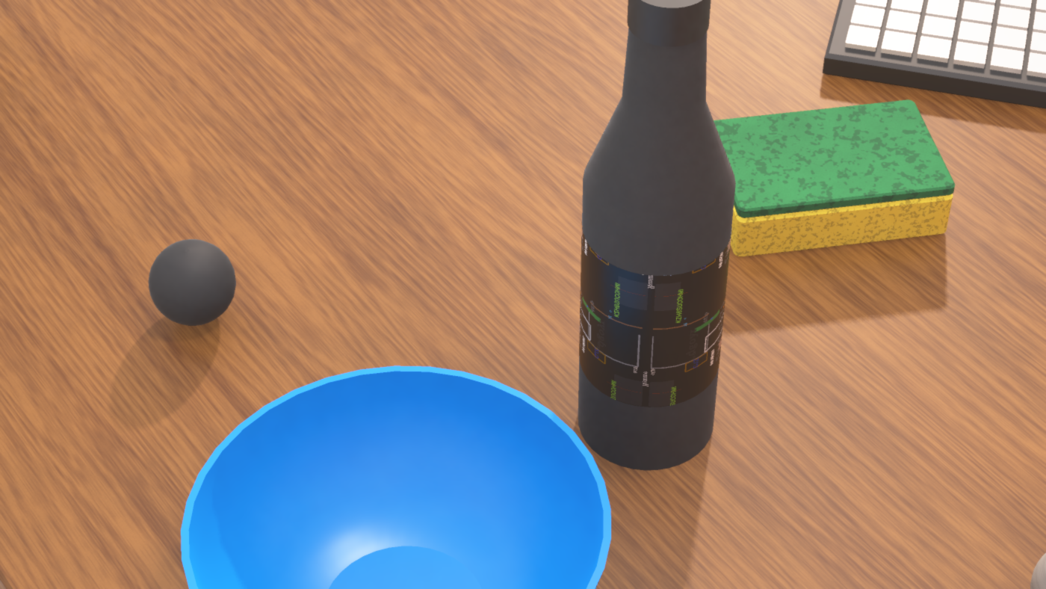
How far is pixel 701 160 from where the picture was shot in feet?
2.420

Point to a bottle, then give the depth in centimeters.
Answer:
(655, 250), 75.1 centimeters

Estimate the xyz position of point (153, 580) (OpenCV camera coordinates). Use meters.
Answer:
(-0.151, 0.117, 0.798)

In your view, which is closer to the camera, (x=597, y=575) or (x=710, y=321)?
(x=597, y=575)

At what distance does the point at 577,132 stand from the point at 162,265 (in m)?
0.239

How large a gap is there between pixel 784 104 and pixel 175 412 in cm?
36.5

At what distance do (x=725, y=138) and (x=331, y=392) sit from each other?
0.263 metres

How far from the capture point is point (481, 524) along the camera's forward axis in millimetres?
804

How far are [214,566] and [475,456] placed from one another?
0.391 ft

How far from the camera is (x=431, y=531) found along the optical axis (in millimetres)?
808

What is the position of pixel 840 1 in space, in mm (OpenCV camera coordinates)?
(174, -161, 1067)

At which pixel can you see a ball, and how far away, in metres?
(192,282), 0.877 metres

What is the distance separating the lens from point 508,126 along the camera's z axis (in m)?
1.010

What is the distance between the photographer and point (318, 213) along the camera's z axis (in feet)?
3.155

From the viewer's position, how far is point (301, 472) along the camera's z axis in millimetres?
800

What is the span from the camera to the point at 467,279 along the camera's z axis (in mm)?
926

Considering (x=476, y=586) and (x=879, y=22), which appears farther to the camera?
(x=879, y=22)

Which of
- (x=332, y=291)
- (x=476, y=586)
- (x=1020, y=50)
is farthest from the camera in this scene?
(x=1020, y=50)

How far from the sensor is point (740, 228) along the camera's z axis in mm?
922
